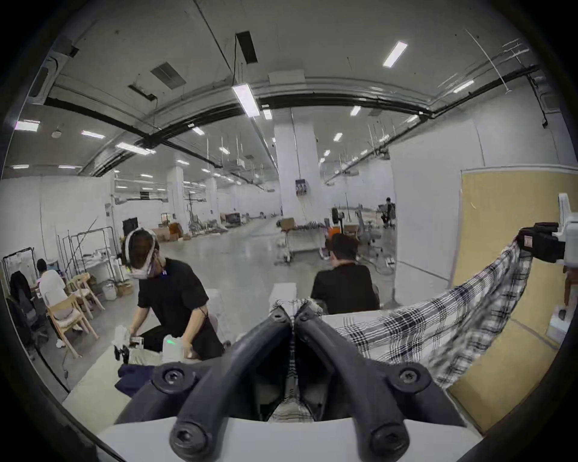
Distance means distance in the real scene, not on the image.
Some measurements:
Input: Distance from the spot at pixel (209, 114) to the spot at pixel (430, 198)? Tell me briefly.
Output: Somewhere around 4.42 m.
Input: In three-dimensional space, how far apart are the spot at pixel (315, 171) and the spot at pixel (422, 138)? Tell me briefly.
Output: Just about 3.03 m.
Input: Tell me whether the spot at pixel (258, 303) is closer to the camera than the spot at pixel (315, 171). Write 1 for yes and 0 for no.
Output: 1
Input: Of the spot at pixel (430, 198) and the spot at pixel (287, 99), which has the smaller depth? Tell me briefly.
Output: That's the spot at pixel (430, 198).
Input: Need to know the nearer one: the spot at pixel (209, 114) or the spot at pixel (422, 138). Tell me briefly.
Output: Pretty sure it's the spot at pixel (422, 138).
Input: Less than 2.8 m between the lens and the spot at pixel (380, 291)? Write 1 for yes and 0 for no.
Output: 1
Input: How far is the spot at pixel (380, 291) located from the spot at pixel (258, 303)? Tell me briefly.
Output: Looks like 1.78 m.
